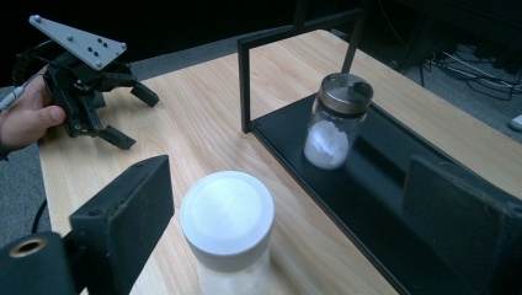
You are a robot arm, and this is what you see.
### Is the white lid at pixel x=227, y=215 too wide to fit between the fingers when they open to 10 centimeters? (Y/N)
N

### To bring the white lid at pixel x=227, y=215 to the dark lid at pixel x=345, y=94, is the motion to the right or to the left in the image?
right

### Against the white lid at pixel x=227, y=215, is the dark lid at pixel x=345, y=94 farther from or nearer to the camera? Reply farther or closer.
farther

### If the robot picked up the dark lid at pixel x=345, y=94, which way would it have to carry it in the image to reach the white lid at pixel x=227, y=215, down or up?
down

